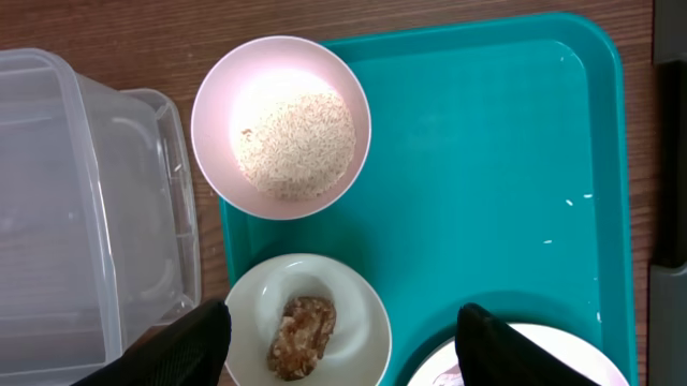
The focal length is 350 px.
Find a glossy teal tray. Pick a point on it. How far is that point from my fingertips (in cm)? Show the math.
Where the fingertips would meet: pixel (341, 317), depth: about 9.5 cm
Glossy teal tray: pixel (480, 214), depth: about 27.2 cm
Ahead = object depth - fingertip depth = 27.2 - 9.5 = 17.7 cm
Right of the fingertips: about 10.7 cm
Down from the fingertips: about -1.7 cm
Total distance = sqrt(ahead^2 + right^2 + down^2) = sqrt(17.7^2 + 10.7^2 + (-1.7)^2) = 20.8 cm
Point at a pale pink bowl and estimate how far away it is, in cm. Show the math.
Pixel: (271, 54)
Opposite edges: (281, 36), (281, 219)
Size in the image = 219 - 36 = 183 px
Actual size: about 11.9 cm
Distance from the camera = focal length * actual size / size in the image = 350 * 11.9 / 183 = 22.8 cm
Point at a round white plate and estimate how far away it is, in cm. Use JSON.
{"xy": [575, 353], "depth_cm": 26.1}
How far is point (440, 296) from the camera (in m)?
0.279
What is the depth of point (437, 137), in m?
0.269
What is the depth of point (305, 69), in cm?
24.5
